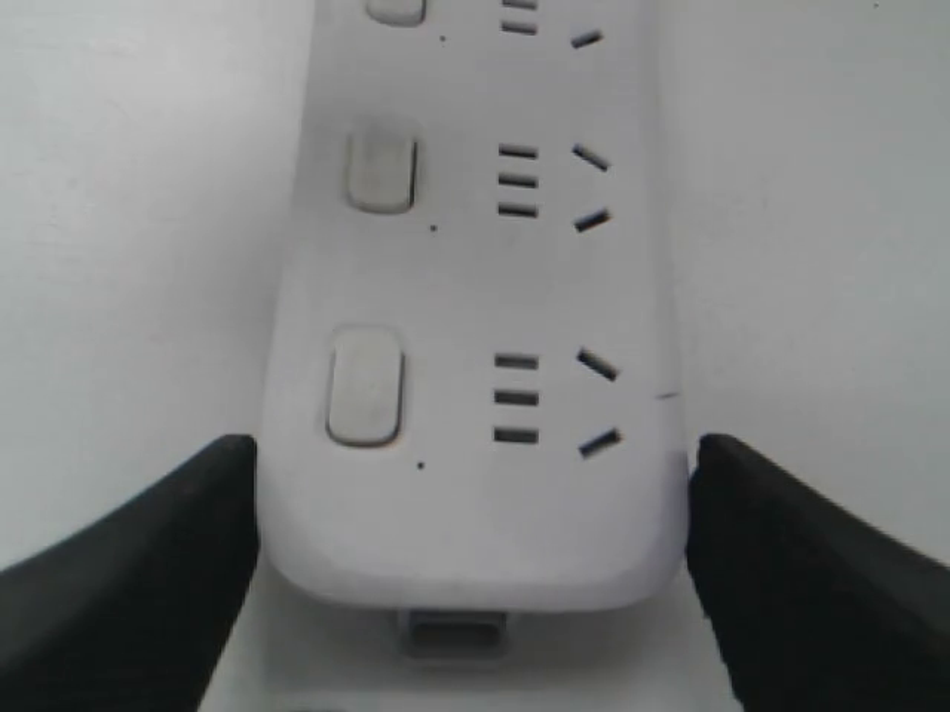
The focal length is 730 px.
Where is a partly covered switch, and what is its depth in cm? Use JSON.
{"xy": [380, 169], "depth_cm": 12.8}
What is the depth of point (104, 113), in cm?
16.2
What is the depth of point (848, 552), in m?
0.084
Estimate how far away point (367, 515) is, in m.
0.107
